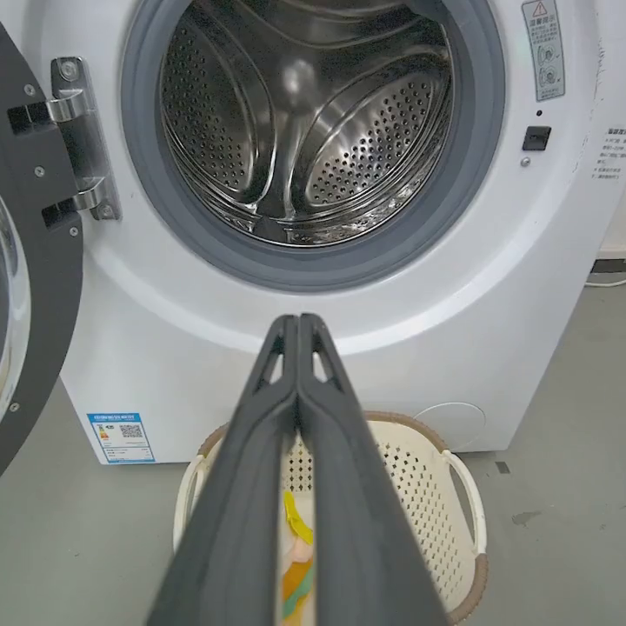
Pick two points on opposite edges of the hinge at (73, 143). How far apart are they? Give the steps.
Real size ≈ 12.7 cm
Edges: (54, 59), (91, 215)
Size in pixels = √((91 − 54)² + (215 − 59)²) = 160 px
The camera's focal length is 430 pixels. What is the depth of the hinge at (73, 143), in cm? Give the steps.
Distance = focal length × real size ÷ size in pixels = 430 × 12.7 ÷ 160 = 34.1 cm
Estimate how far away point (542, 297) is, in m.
0.468
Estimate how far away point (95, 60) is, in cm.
33.8
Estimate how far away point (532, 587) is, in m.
0.510
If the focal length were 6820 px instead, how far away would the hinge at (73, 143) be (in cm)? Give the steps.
Distance = focal length × real size ÷ size in pixels = 6820 × 12.7 ÷ 160 = 541.3 cm
